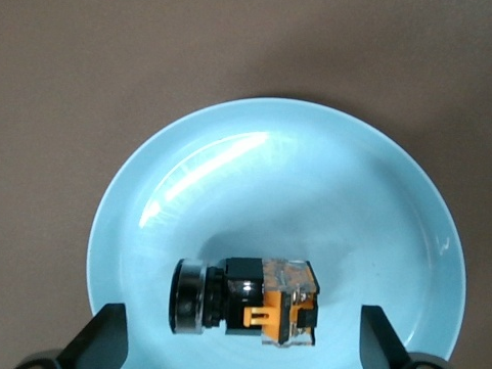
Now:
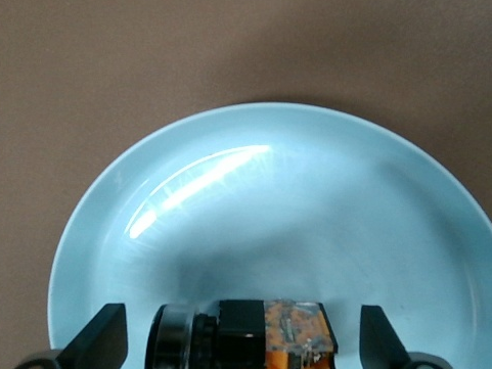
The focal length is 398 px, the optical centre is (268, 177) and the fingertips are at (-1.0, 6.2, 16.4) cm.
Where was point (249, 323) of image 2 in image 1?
[250, 273]
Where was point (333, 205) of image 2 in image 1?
[320, 183]
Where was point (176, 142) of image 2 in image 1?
[192, 129]
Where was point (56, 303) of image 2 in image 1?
[93, 262]
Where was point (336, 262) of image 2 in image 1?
[321, 228]
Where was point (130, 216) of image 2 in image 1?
[153, 190]
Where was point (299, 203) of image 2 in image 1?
[292, 180]
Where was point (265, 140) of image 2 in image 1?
[266, 128]
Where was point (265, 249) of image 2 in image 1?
[264, 217]
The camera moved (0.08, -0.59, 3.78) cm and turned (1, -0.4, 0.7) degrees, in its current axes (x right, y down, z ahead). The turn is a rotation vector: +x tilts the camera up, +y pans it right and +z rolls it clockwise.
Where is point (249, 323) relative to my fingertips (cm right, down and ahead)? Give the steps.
Same point in image 1: (250, 273)
Lens distortion: small
With the camera's turn undone = (250, 273) rotated by (-1, 0.4, -0.7) degrees = (254, 281)
Shift in y = 281 - 323 = -42 px
Pixels from centre = 281 - 177 = 104 px
Depth = (focal length * move down - pixels from centre * move ahead) / shift = (398 * (-0.59) - 104 * 3.78) / (-42) = (-234.82 - 393.12) / (-42) = -627.94 / (-42) = 15.0 cm
Right of the camera = (x - centre x) * depth / focal length = (249 - 268) * 15.0 / 398 = -0.7 cm
Down from the camera = (y - centre y) * depth / focal length = (323 - 177) * 15.0 / 398 = 5.5 cm
Offset = (right, down, depth) - fingertips = (-0.7, 5.5, 15.0) - (-1.0, 6.2, 16.4) = (0.3, -0.7, -1.4) cm
Is that point where the fingertips would close? yes
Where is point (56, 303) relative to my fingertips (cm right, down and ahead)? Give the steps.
Same point in image 1: (93, 262)
Lens distortion: small
With the camera's turn undone = (93, 262) rotated by (-1, 0.4, -0.7) degrees = (97, 271)
Shift in x = 97 - 56 = 41 px
Pixels from centre = 97 - 268 = -171 px
Depth = (focal length * move right - pixels from centre * move ahead) / shift = (398 * 0.08 - (-171) * 3.78) / 41 = (31.84 - (-646.38)) / 41 = 678.22 / 41 = 16.5 cm
Right of the camera = (x - centre x) * depth / focal length = (56 - 268) * 16.5 / 398 = -8.8 cm
Down from the camera = (y - centre y) * depth / focal length = (303 - 177) * 16.5 / 398 = 5.2 cm
Offset = (right, down, depth) - fingertips = (-8.8, 5.2, 16.5) - (-1.0, 6.2, 16.4) = (-7.8, -1.0, 0.1) cm
Is that point where the fingertips would close? no
